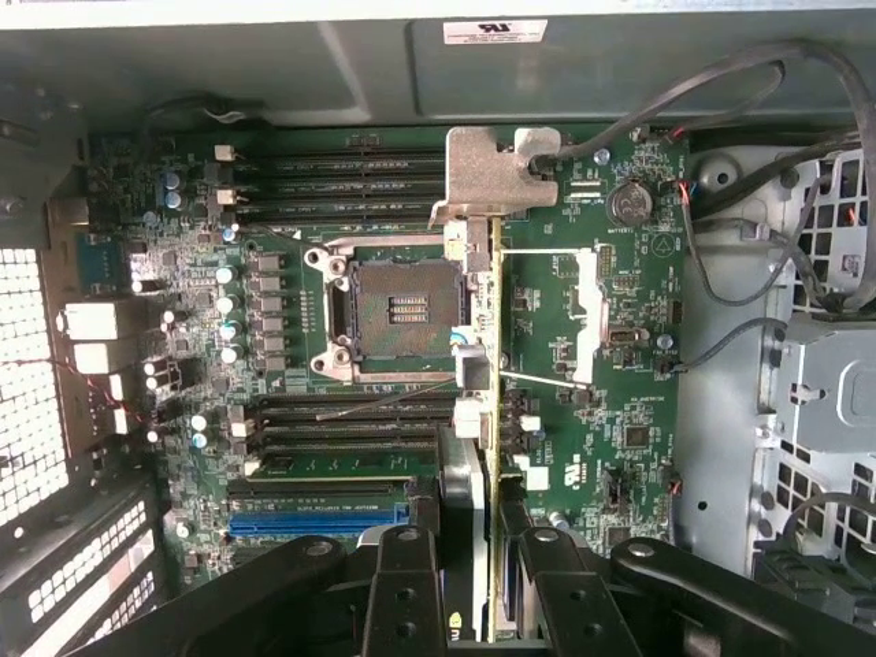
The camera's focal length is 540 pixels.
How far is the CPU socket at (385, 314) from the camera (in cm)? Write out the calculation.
Real size ≈ 7.6 cm
Edges: (385, 236), (385, 382)
Size in the image = 382 - 236 = 146 px
Distance from the camera = focal length * real size / size in the image = 540 * 7.6 / 146 = 28.1 cm
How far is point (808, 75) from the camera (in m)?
0.200
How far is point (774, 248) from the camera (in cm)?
29.0
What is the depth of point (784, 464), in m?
0.297
